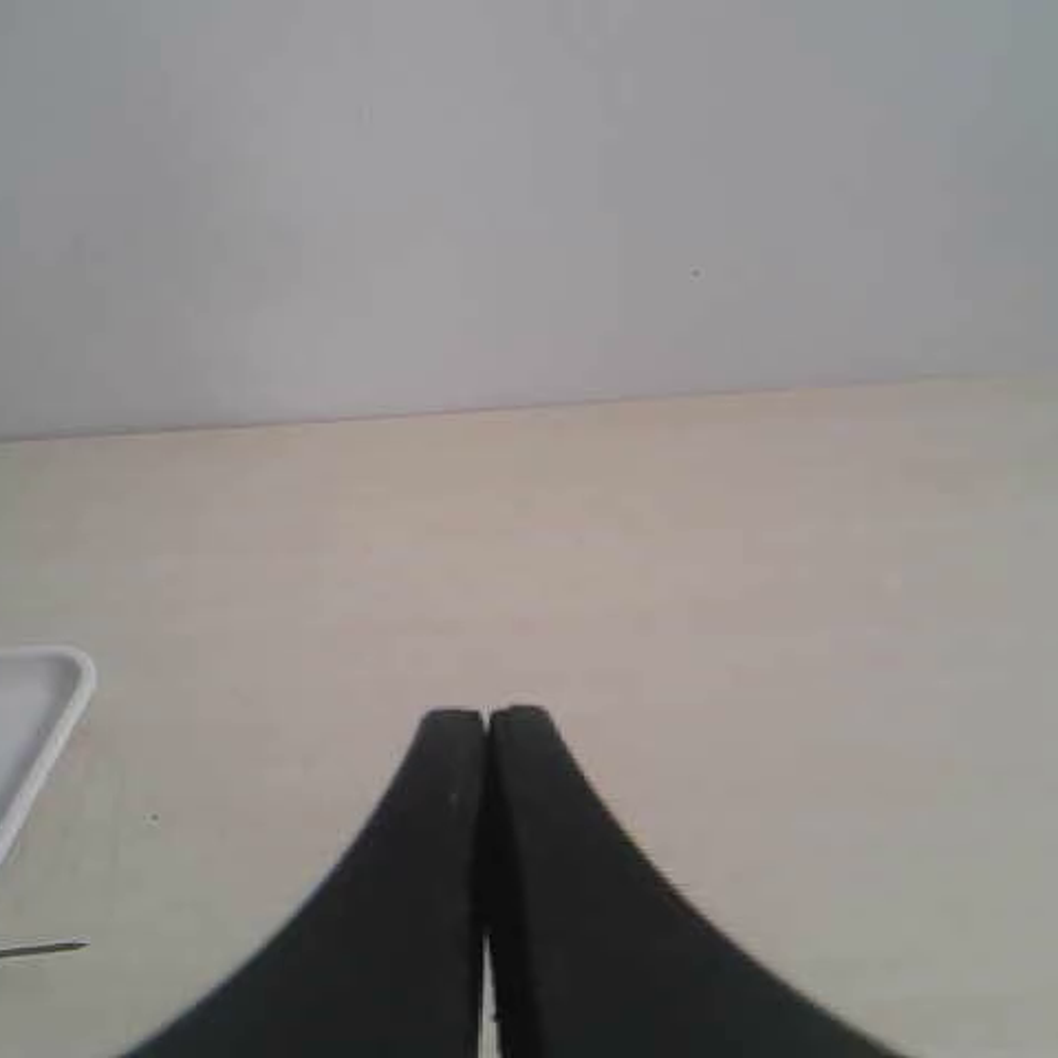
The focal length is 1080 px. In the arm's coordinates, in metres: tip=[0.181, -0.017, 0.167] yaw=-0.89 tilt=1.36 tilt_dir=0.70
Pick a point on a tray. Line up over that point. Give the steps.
Tray: at (47, 728)
Spot straight below the gripper: below the image
Gap right in the image ≈ -0.191 m
Gap up in the image ≈ 0.242 m
Image right, in the arm's axes = (cos(yaw), sin(yaw)) = (cos(-0.89), sin(-0.89)) = (0.629, -0.777)
Image up, in the arm's axes = (-sin(yaw), cos(yaw)) = (0.777, 0.629)
Move = gap right × image right + gap up × image up = -0.191 × (0.629, -0.777) + 0.242 × (0.777, 0.629) = (0.068, 0.301) m
New position = tip + move = (0.181, -0.017) + (0.068, 0.301) = (0.249, 0.284) m
Distance to move = √(0.068² + 0.301²) = 0.309 m
Lined up before the move (within 0.02 m)? 0.309 ≥ 0.02, so no
